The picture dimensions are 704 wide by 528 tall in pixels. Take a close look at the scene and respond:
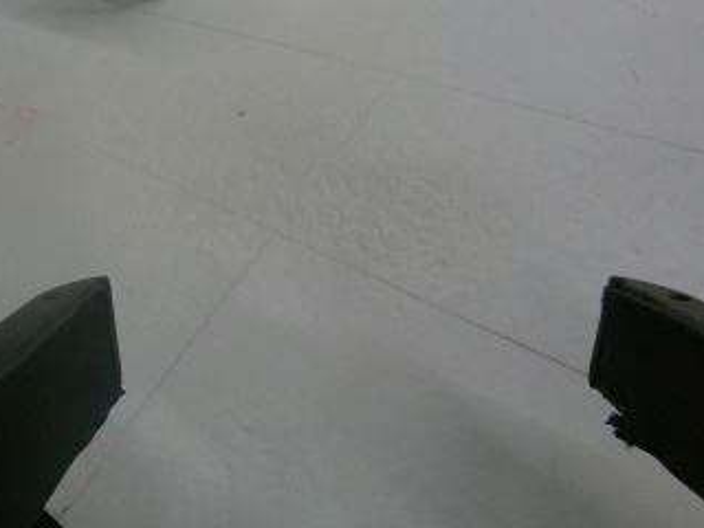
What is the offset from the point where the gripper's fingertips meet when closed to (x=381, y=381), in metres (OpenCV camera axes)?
(0.010, 0.026, 0.029)

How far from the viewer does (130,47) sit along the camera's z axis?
24.2 centimetres

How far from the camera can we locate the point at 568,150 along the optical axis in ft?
0.586

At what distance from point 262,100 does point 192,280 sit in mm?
91

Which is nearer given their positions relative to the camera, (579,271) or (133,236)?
(579,271)

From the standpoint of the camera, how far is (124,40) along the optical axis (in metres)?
0.246

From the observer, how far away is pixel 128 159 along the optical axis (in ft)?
0.652

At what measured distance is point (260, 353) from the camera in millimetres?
149

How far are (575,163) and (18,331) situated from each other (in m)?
0.174

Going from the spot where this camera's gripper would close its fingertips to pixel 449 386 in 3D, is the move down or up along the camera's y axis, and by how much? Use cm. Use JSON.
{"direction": "down", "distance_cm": 2.6}

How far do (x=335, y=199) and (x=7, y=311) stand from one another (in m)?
0.128

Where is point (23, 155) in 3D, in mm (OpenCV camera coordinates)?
(-153, -51, 208)

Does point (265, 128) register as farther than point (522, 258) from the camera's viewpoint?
Yes

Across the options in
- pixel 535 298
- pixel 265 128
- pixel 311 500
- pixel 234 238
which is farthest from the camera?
pixel 265 128

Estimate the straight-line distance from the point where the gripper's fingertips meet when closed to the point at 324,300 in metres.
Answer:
0.044

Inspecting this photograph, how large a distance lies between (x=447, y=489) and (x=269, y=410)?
0.175ft

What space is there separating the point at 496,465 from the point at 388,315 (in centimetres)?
5.1

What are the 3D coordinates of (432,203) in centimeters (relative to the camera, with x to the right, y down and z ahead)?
(2.8, -2.1, 17.2)

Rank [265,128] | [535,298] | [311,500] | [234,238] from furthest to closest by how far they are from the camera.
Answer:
[265,128] → [234,238] → [535,298] → [311,500]

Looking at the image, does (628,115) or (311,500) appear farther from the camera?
(628,115)

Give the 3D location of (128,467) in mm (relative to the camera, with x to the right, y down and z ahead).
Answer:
(-66, 60, 135)

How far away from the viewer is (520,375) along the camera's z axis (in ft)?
0.458

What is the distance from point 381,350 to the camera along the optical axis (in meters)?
0.146

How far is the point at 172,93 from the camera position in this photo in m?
0.218

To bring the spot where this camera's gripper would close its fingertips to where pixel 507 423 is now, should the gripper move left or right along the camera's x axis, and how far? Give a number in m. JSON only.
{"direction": "right", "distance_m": 0.043}

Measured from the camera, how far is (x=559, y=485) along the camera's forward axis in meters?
0.125

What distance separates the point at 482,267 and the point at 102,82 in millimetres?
204
